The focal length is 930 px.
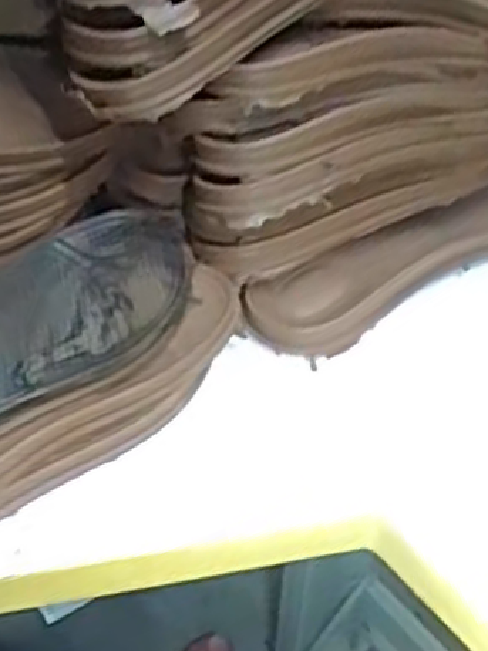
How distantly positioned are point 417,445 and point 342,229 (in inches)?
5.82

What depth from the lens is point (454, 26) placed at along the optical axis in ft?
1.965

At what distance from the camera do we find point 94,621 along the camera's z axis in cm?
122.1

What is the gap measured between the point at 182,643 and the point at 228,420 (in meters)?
0.772

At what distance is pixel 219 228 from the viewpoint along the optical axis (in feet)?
1.914

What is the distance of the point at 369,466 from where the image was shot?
578 millimetres

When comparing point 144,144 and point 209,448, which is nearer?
point 209,448

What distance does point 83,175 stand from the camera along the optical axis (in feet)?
2.016

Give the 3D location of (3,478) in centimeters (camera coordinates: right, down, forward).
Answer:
(-12.6, 8.1, 48.7)

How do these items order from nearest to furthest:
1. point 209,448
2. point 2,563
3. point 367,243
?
1. point 2,563
2. point 209,448
3. point 367,243

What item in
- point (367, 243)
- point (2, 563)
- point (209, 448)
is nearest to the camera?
point (2, 563)

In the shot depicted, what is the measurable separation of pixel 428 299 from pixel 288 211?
0.372 feet

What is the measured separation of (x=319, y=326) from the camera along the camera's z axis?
58.5cm

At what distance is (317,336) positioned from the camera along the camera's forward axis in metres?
0.584

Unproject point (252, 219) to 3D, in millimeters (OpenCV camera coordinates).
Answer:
(5, -64, 579)

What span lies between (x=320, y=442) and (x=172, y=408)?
0.097 meters

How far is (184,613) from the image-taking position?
4.041ft

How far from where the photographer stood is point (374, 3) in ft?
2.009

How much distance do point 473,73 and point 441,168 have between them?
6.2cm

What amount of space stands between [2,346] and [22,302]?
0.039m

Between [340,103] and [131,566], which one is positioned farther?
[340,103]

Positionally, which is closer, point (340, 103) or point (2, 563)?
point (2, 563)

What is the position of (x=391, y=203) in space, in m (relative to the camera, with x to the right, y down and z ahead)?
(0.098, -0.079, 0.620)
